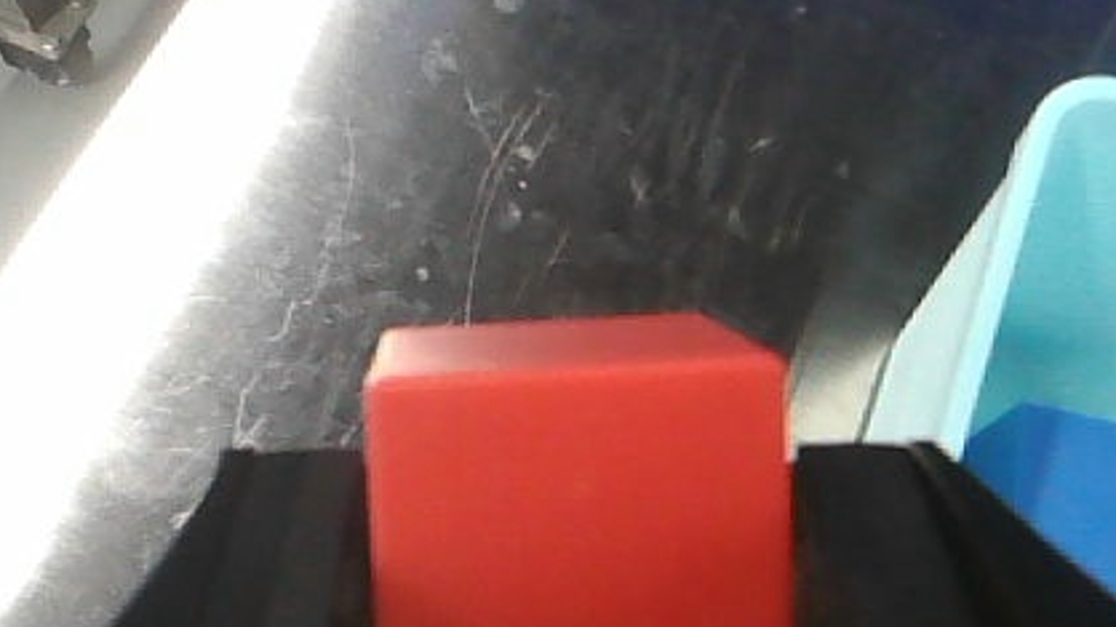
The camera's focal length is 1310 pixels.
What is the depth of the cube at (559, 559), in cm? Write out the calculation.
Real span: about 3.3 cm
Endpoints: (373, 571), (792, 546)
Span in the image = sqrt((792 - 373)^2 + (571 - 546)^2) = 420 px
Depth = focal length * real span / span in the image = 1310 * 3.3 / 420 = 10.3 cm
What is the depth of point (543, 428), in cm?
10.1
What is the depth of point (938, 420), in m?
0.197
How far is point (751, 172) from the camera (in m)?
0.307
